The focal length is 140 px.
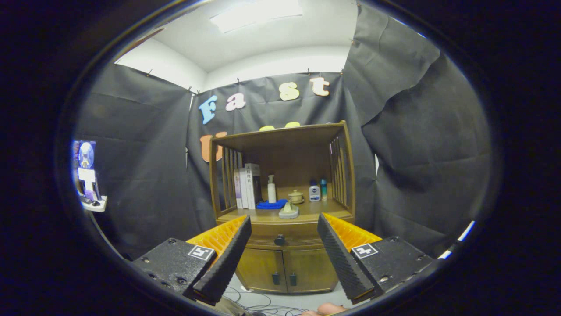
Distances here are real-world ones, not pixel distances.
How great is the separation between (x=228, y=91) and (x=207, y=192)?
1320 millimetres

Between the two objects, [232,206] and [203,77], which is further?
[203,77]

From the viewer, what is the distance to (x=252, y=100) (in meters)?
1.349

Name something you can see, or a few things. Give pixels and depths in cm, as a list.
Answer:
- wooden cabinet (284,263): 43.5 cm
- pump bottle (272,190): 79.4 cm
- small lidded jar (296,196): 74.0 cm
- countertop (315,210): 59.3 cm
- dark round knob (279,239): 43.0 cm

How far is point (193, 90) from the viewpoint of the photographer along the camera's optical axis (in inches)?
55.33

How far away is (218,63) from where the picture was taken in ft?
6.236

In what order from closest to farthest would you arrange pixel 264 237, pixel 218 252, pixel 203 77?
1. pixel 218 252
2. pixel 264 237
3. pixel 203 77

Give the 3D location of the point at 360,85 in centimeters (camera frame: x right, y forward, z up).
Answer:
(65.1, 90.7, 73.1)

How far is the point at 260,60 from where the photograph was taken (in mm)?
1648

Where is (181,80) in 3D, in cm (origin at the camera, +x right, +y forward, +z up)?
(-169.6, 144.1, 151.0)

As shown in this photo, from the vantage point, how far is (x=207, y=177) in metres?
1.170

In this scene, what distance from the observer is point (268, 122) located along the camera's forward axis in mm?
1277

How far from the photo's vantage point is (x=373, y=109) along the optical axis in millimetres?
837

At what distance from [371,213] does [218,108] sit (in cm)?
192.3

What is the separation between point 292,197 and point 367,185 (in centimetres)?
70.4

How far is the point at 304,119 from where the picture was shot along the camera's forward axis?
48.22 inches

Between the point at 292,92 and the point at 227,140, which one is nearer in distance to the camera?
the point at 227,140

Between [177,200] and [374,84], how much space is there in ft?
6.421
